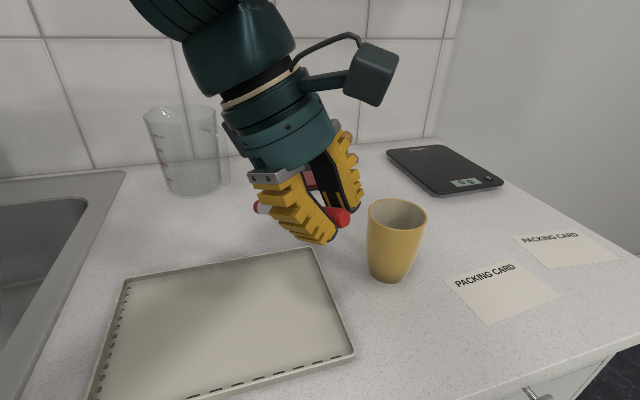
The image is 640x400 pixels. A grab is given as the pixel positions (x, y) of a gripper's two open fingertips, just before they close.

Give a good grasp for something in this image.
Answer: [[358, 225], [429, 240]]

